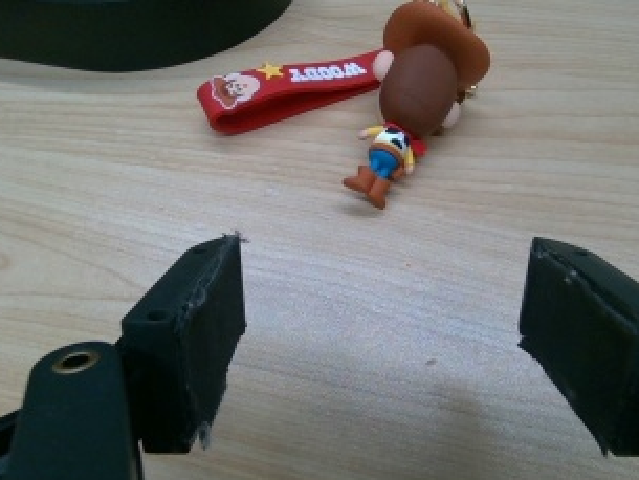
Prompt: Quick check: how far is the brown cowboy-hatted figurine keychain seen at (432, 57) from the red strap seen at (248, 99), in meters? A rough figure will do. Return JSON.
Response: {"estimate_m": 0.07}

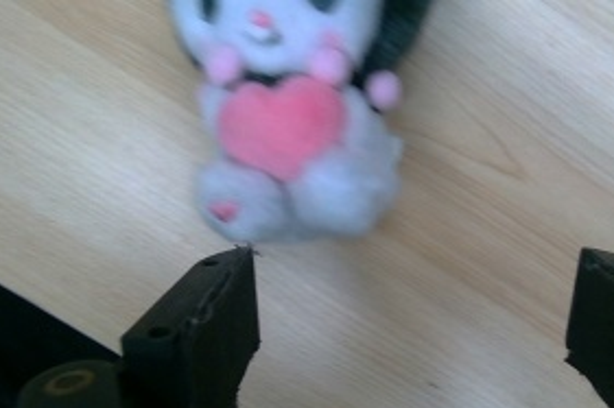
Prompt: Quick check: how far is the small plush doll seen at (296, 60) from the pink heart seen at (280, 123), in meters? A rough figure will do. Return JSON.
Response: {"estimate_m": 0.02}

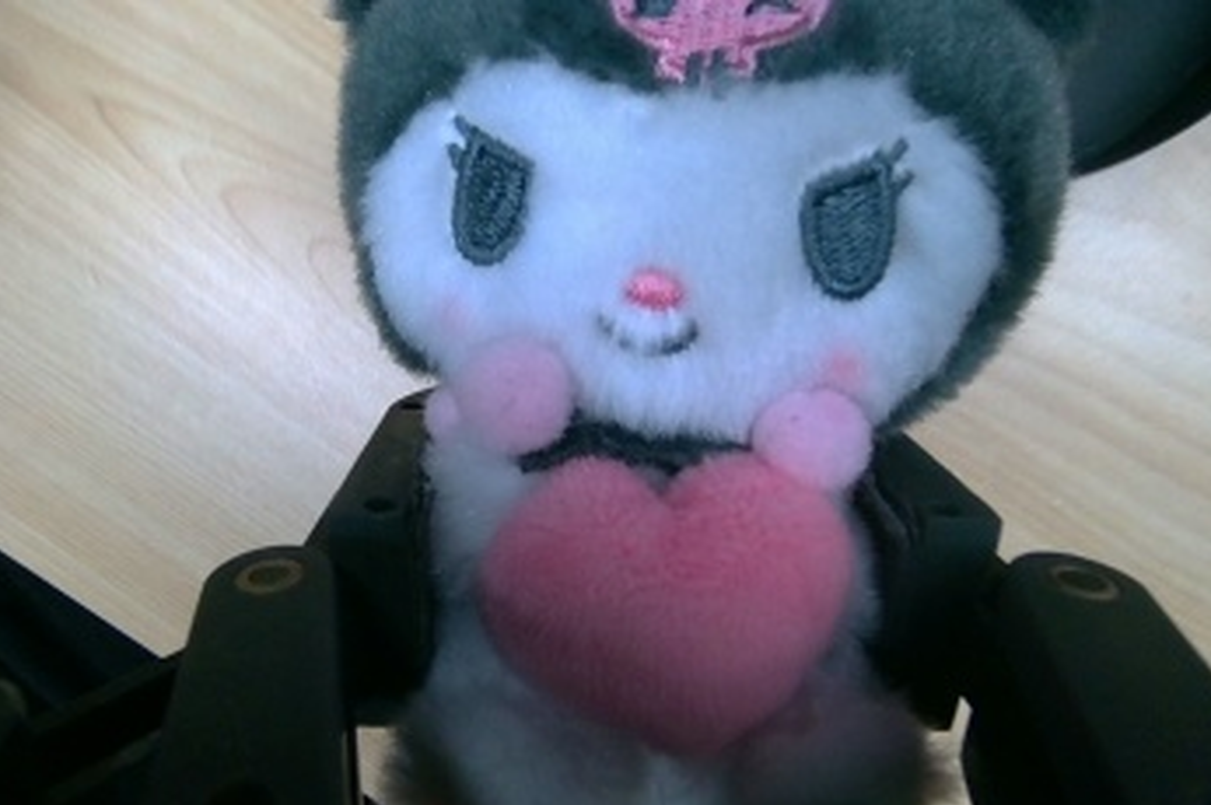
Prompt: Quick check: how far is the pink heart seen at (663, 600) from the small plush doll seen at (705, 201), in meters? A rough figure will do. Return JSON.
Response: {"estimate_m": 0.04}

